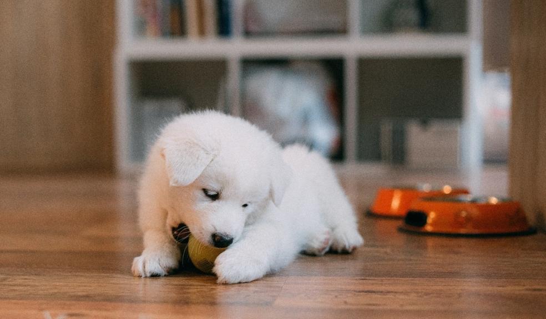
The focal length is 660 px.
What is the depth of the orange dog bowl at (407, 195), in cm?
240.0
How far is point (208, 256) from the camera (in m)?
1.369
